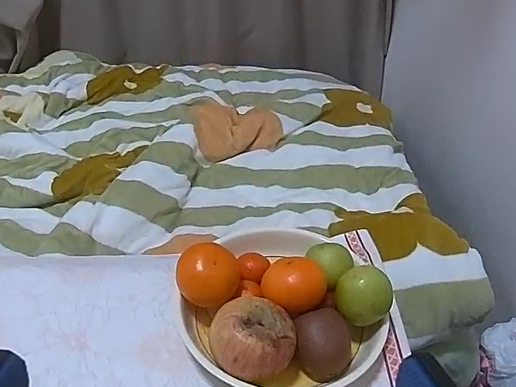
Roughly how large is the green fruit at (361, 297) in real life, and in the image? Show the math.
Actual size ≈ 5.2 cm
Endpoints: (343, 316), (385, 274)
Size in pixels = √((385 − 343)² + (316 − 274)²) = 59 px
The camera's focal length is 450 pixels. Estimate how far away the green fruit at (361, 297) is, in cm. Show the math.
Depth = focal length × actual size ÷ size in pixels = 450 × 5.2 ÷ 59 = 39.7 cm
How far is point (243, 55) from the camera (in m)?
1.45
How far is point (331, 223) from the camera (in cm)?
71.7
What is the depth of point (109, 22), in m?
1.37
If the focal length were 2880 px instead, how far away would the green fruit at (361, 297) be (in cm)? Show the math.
Depth = focal length × actual size ÷ size in pixels = 2880 × 5.2 ÷ 59 = 253.8 cm
